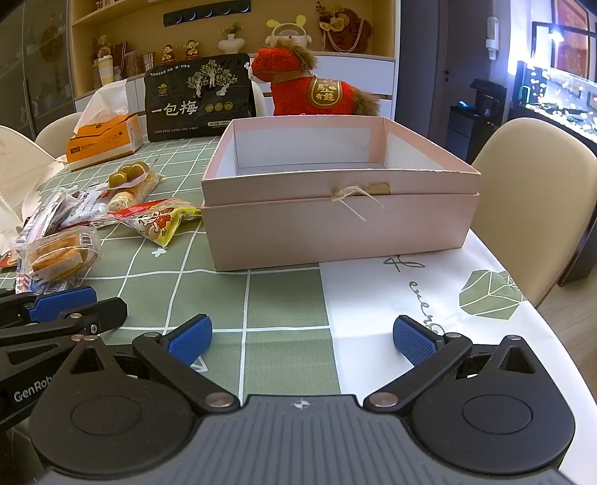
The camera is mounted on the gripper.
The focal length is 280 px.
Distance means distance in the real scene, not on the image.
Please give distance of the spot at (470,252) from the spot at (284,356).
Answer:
Straight line: 168 mm.
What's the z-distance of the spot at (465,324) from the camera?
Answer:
150 mm, roughly.
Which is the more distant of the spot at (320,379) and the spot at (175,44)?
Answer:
The spot at (175,44) is the farther one.
